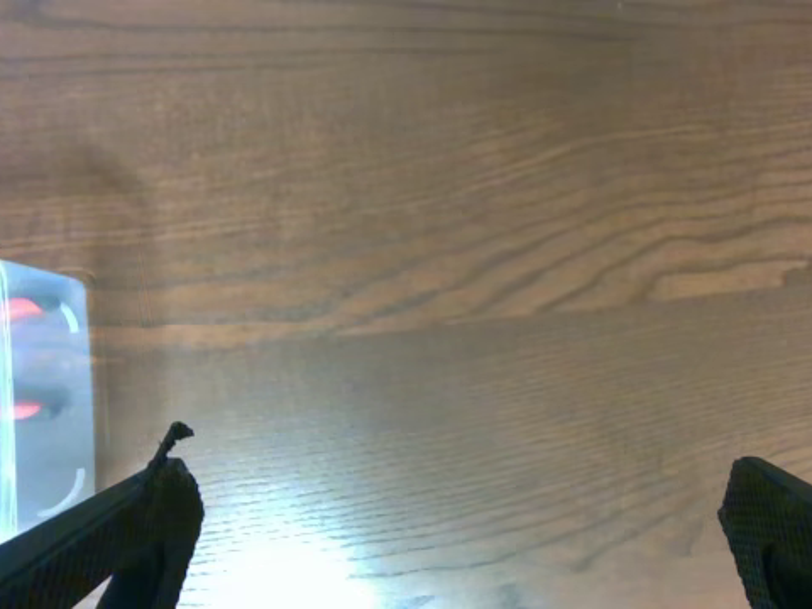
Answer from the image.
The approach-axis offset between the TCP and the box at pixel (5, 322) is 6.8 in.
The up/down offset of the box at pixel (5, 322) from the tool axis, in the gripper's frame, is 2.1 in down.
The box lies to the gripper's left.
